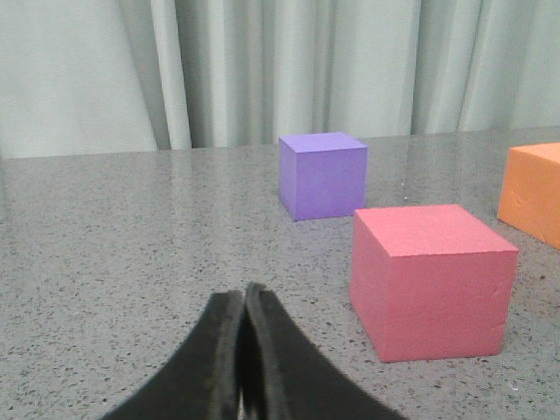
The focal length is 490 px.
<question>If a flash went off at the camera, which object would its light reach last, the orange cube at pixel (530, 198) or the pink-red cube at pixel (434, 272)?
Options: the pink-red cube | the orange cube</question>
<answer>the orange cube</answer>
<question>Which way should the wrist shift in the image, right or left, to go from hovering above the orange cube at pixel (530, 198) to hovering above the pink-red cube at pixel (434, 272)?
Options: right | left</question>
<answer>left</answer>
<question>In image terms, which way, left or right, should the gripper shift to go from the pink-red cube at pixel (434, 272) over to the orange cube at pixel (530, 198)?
Options: left | right</question>
<answer>right</answer>
<question>In a y-up frame laid over the photo, is the y component of the offset vector from the pink-red cube at pixel (434, 272) toward the purple cube at pixel (323, 165) positive or negative?
Options: positive | negative</question>
<answer>positive</answer>
